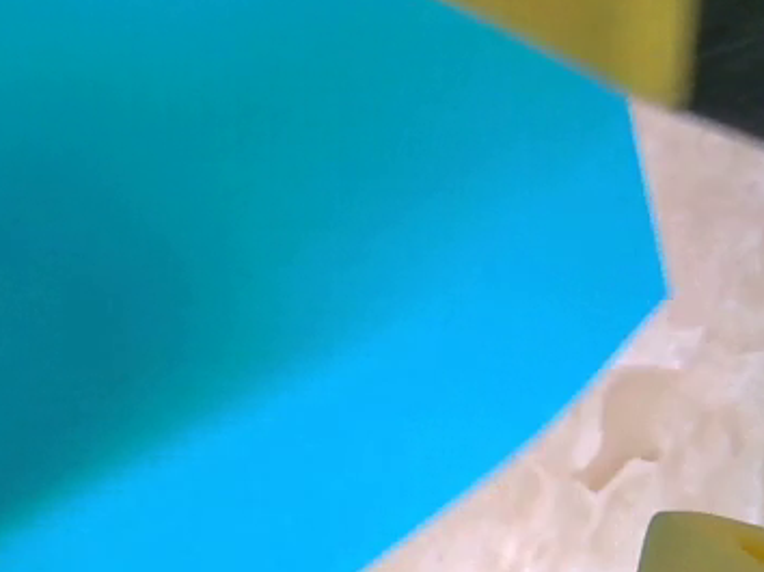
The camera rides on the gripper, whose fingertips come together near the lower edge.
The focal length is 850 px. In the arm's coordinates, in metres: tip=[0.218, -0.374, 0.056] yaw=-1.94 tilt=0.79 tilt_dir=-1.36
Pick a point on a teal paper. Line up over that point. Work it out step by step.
Teal paper: at (67, 197)
Where the gripper would land: (119, 459)
Error right in the image: about -0.008 m
Error up in the image: about 0.039 m
Image right, in the arm's axes = (cos(yaw), sin(yaw)) = (cos(-1.94), sin(-1.94)) = (-0.361, -0.933)
Image up, in the arm's axes = (-sin(yaw), cos(yaw)) = (0.933, -0.361)
Move = error right * image right + error up * image up = -0.008 * (-0.361, -0.933) + 0.039 * (0.933, -0.361) = (0.039, -0.007) m
Target = tip + move = (0.218, -0.374) + (0.039, -0.007) = (0.257, -0.381) m
Length of the move = sqrt(0.039^2 + (-0.007)^2) = 0.040 m
Lined up before the move (within 0.02 m)? 0.040 >= 0.02, so no
